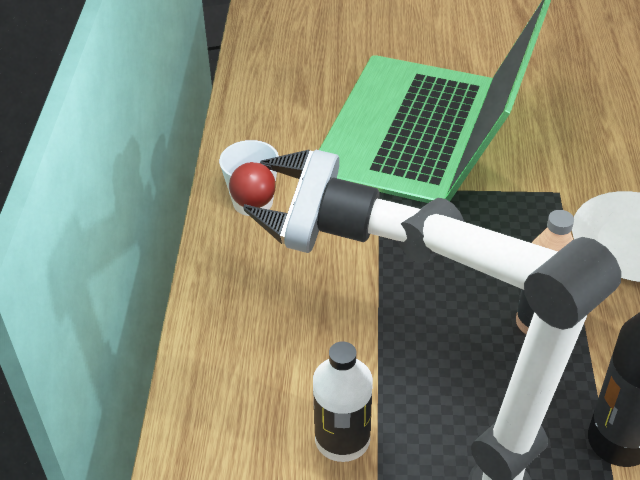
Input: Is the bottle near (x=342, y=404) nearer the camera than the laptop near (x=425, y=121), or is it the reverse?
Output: bottle
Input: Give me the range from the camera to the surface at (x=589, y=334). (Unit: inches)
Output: 50.2
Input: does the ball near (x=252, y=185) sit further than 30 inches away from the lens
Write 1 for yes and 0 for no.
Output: 1
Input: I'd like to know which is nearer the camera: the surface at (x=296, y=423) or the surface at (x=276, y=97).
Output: surface at (x=296, y=423)
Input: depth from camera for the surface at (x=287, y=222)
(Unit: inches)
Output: 44.8
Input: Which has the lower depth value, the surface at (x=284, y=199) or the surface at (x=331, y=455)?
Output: surface at (x=331, y=455)
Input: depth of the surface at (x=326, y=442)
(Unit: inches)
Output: 44.4
